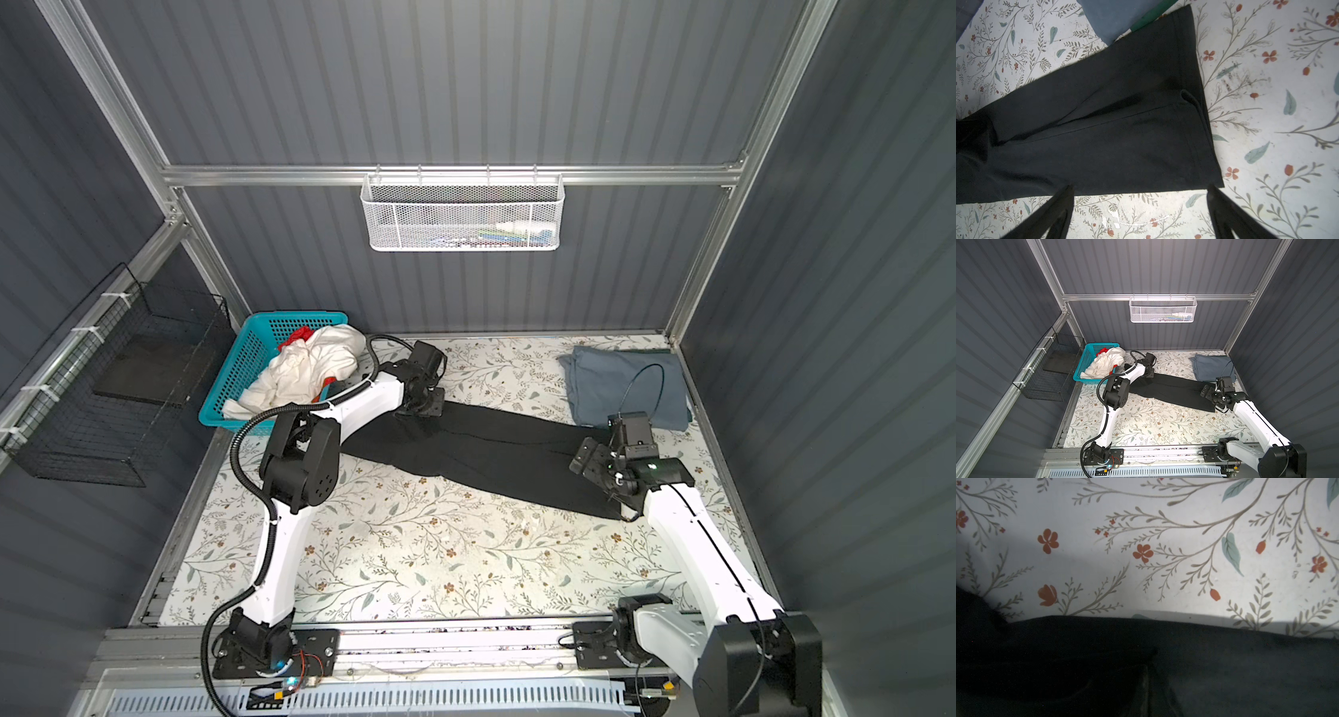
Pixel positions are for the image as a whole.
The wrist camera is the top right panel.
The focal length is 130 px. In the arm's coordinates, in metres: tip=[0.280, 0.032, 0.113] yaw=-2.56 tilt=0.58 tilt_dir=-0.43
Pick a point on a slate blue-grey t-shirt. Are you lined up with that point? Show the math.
Slate blue-grey t-shirt: at (1113, 18)
Going straight down, the gripper lands at: (1162, 158)
Gap right in the image: about -0.052 m
Gap up in the image: about 0.166 m
Image right, in the arm's axes = (cos(yaw), sin(yaw)) = (cos(-2.56), sin(-2.56)) = (-0.836, -0.549)
Image up, in the arm's axes = (-sin(yaw), cos(yaw)) = (0.549, -0.836)
Move = gap right * image right + gap up * image up = -0.052 * (-0.836, -0.549) + 0.166 * (0.549, -0.836) = (0.135, -0.110) m
Target = tip + move = (0.280, 0.032) + (0.135, -0.110) = (0.415, -0.078) m
Distance to move = sqrt(0.135^2 + (-0.110)^2) = 0.174 m
Lined up (within 0.02 m)? 0.174 >= 0.02, so no
